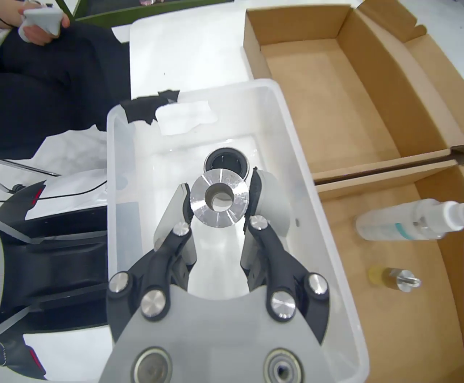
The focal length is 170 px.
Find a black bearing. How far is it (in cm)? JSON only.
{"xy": [226, 162], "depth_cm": 21.3}
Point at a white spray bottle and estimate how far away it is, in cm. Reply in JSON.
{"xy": [406, 224], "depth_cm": 15.8}
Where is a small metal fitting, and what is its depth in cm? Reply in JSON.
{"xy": [393, 278], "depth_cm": 18.0}
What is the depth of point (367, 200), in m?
0.245
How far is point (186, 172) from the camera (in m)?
0.269
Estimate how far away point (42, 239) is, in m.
0.521
